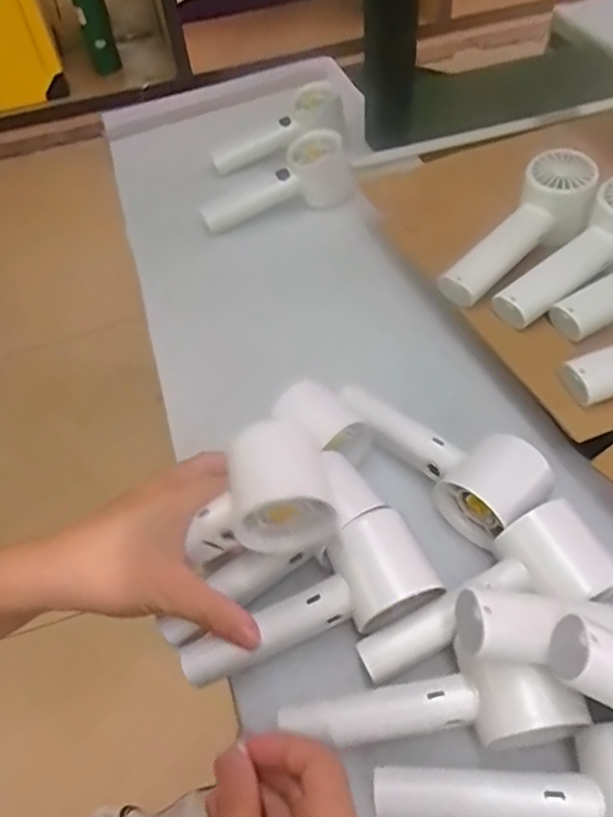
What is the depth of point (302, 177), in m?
0.62
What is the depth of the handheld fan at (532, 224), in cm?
48.8
